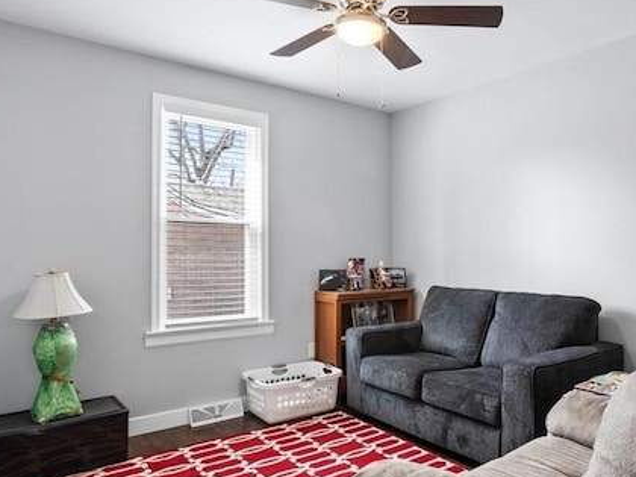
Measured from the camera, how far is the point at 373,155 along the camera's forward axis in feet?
15.3

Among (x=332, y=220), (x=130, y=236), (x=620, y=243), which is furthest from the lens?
(x=332, y=220)

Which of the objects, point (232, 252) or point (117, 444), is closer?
point (117, 444)

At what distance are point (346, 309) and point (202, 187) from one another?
5.03ft

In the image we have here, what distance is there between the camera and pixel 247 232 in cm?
398

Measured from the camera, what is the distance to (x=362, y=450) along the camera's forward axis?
3.01m

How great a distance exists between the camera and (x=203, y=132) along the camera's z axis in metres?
3.82

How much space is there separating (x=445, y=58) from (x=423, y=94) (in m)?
0.81

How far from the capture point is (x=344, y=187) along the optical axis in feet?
14.6

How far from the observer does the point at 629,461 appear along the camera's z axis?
27.2 inches

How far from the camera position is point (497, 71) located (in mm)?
3620

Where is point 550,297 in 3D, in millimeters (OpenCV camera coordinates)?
(1561, 397, 3134)

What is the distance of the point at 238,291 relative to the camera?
3944 millimetres

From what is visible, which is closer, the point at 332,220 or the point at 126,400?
the point at 126,400

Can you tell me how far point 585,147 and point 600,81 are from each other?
0.43 metres

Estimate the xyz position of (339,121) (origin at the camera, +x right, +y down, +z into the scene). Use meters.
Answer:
(0.21, -1.05, 4.47)

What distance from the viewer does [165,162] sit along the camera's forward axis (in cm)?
365

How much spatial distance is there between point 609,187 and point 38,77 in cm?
364

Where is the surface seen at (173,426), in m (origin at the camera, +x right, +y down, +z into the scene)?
(-1.01, 1.33, 3.56)

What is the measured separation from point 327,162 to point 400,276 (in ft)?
4.03

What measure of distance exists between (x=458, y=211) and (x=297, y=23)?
79.0 inches

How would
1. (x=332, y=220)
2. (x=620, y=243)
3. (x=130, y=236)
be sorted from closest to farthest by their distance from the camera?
(x=620, y=243) < (x=130, y=236) < (x=332, y=220)

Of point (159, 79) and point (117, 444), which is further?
point (159, 79)
